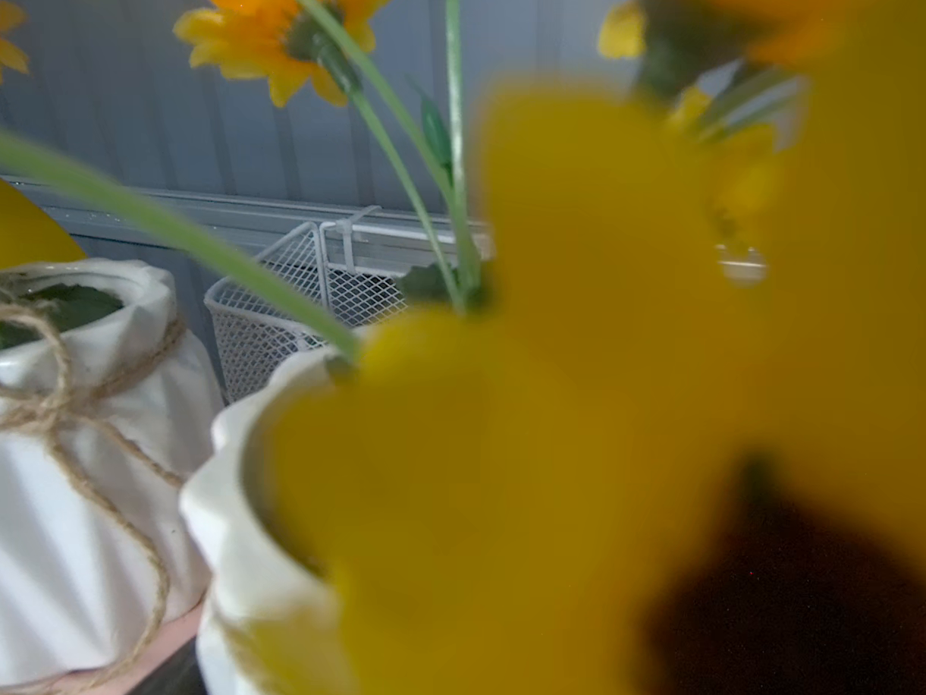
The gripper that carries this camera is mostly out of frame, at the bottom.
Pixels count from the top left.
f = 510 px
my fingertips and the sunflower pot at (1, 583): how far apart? The distance from the fingertips to the sunflower pot at (1, 583) is 114mm.
